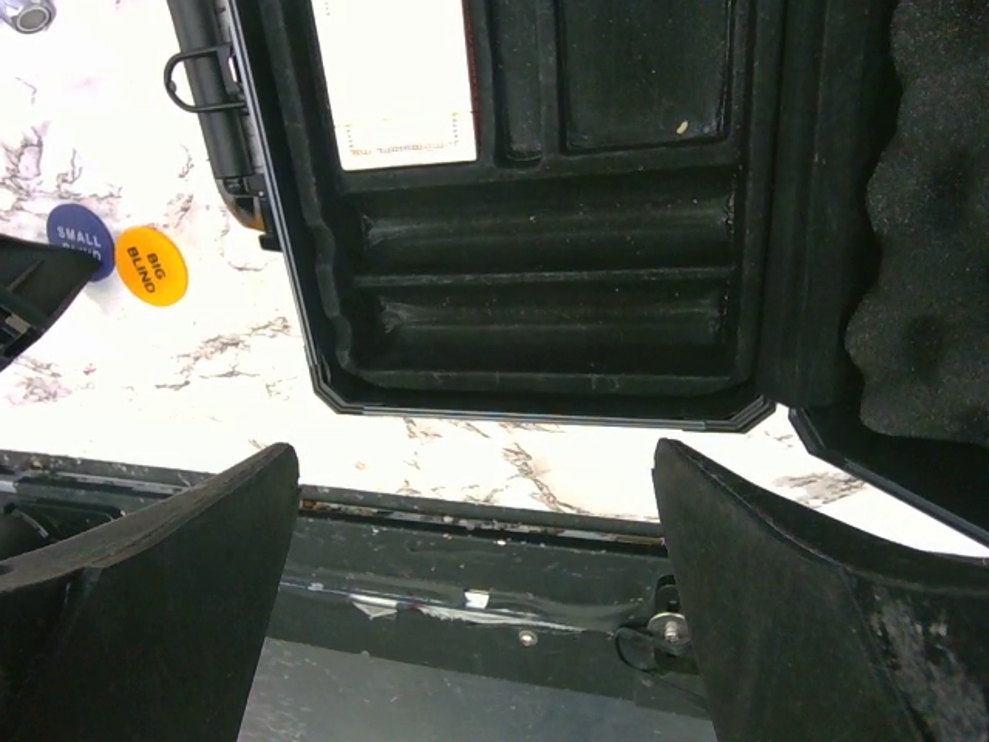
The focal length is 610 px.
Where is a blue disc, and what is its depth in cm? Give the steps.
Position in the image: (78, 228)
Endpoints: (51, 210), (113, 264)
Apparent size = sqrt((113 - 51)**2 + (264 - 210)**2) = 82 px
Real size ~ 4.9 cm
Depth = focal length * real size / apparent size = 610 * 4.9 / 82 = 36.5 cm
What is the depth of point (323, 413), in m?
0.377
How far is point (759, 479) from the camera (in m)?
0.317
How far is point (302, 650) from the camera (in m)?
0.480
